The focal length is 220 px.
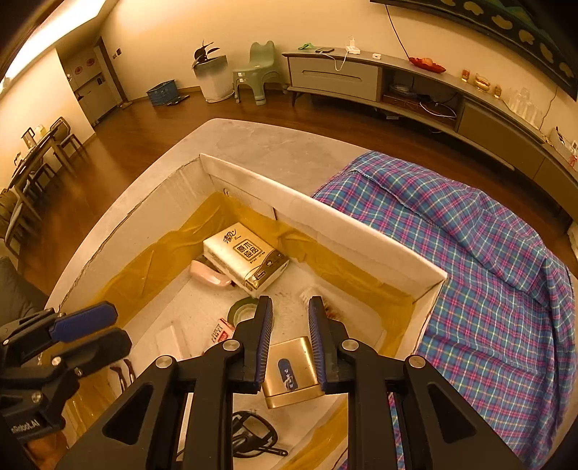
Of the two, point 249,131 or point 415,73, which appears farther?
point 415,73

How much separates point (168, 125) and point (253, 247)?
213.1cm

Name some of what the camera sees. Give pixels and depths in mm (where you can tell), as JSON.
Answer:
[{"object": "tissue pack", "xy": [245, 256], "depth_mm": 210}, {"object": "gold tin", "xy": [292, 371], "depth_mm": 147}, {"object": "plaid cloth", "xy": [488, 274]}, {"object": "TV cabinet", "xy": [361, 76], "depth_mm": 939}, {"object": "white cardboard box", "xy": [324, 221], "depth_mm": 136}]

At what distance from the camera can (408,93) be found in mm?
957

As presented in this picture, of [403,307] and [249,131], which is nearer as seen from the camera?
[403,307]

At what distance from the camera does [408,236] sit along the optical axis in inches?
9.66

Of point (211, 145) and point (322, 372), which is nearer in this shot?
point (322, 372)

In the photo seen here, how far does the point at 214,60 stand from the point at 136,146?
107.5 centimetres

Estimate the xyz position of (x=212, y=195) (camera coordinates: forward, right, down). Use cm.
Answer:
(22.3, -8.1, -5.3)

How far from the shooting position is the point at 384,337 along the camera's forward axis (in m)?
0.183

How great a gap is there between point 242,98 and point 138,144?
3.553 ft

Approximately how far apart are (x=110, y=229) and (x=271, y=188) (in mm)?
390

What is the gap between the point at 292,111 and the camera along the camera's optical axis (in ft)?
4.570

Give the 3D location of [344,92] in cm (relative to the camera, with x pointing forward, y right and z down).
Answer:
(109.7, 33.8, -93.1)

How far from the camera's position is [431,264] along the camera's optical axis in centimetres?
10.2

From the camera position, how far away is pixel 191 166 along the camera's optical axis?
0.604ft

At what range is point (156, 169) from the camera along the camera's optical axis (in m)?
0.410

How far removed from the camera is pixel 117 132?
6.887ft
